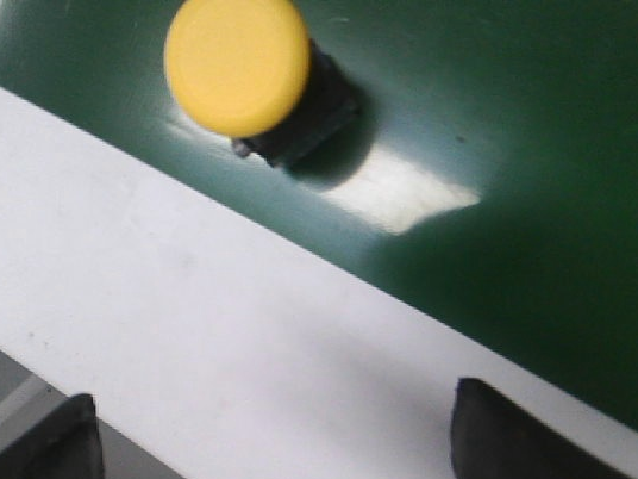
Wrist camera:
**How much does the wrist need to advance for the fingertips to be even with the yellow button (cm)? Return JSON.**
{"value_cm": 4.2}

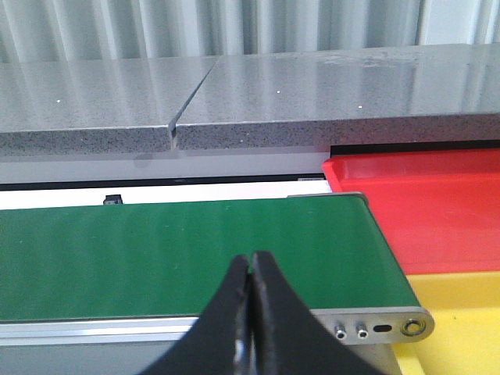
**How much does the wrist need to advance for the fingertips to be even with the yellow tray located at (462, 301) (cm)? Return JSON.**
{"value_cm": 17.9}

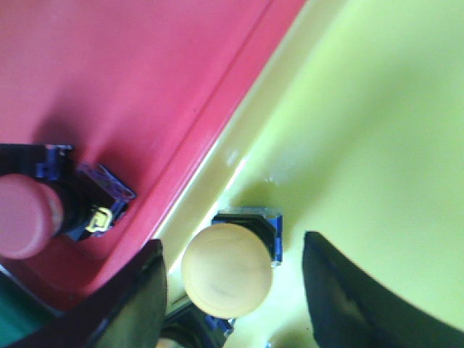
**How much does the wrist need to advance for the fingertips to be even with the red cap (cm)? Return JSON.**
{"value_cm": 4.3}

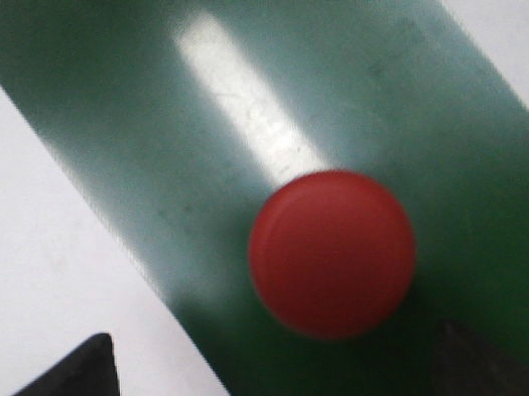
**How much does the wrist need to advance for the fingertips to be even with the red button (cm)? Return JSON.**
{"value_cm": 0.8}

